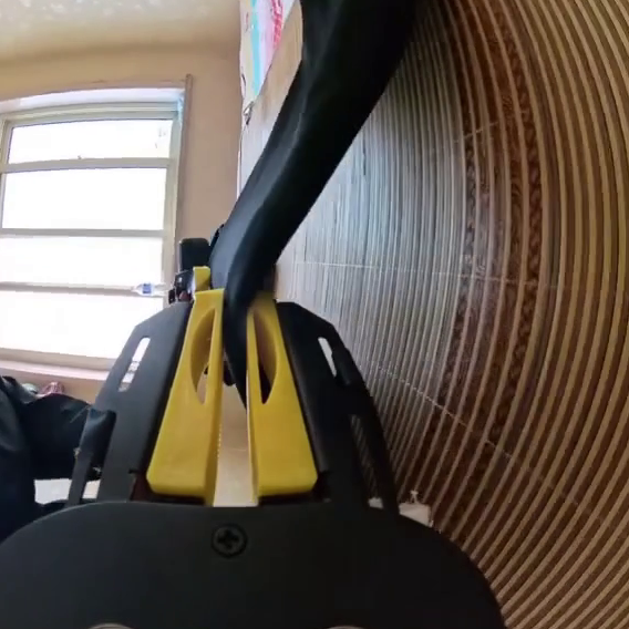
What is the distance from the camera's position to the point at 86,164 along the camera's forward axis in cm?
148.3

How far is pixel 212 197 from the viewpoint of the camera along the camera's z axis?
5.152 ft

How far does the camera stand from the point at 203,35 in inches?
48.47

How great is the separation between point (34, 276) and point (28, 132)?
1.08 meters

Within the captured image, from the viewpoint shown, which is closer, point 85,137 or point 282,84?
point 282,84

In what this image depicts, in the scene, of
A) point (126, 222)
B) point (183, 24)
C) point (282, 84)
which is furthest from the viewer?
point (126, 222)

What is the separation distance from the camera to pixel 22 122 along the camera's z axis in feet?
4.01

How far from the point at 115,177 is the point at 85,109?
1.805 feet

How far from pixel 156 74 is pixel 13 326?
6.619 feet

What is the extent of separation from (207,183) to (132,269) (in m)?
0.76

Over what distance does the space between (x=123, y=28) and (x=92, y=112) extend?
62.8cm

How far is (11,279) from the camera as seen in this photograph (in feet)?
4.73

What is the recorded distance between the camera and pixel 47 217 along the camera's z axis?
1.46 meters

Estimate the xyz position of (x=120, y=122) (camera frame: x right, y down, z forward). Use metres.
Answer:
(-1.212, -1.290, 1.507)

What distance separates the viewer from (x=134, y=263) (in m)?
1.72

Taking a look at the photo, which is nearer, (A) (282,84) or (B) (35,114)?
(A) (282,84)

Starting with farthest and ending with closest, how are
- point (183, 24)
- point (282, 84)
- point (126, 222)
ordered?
point (126, 222), point (183, 24), point (282, 84)

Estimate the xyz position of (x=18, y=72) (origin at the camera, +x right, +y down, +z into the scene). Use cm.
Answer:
(-177.9, -160.4, 94.9)

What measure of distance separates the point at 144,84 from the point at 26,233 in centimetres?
129.6

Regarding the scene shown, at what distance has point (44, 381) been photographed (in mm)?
1515

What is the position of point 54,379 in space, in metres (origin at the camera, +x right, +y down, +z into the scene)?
(-1.694, 0.473, 1.538)

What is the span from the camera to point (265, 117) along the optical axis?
2.368ft

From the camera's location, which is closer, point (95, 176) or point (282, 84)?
point (282, 84)
